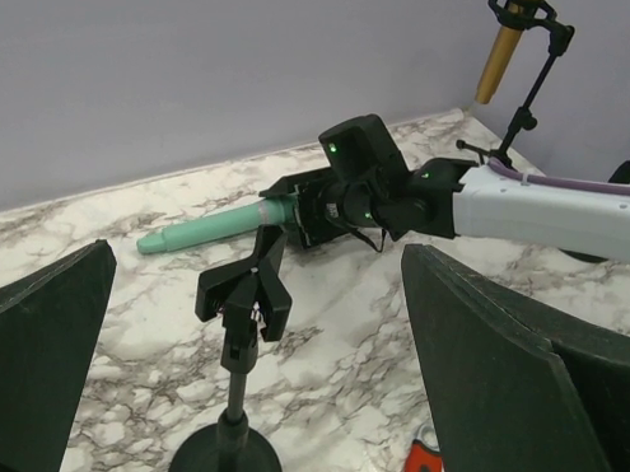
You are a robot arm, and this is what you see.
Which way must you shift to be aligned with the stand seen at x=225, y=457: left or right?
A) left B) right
A

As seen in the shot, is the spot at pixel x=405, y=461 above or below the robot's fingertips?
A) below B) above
A

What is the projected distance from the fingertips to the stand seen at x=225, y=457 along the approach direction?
1.5 centimetres.

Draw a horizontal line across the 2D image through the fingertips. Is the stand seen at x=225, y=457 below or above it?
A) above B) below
B

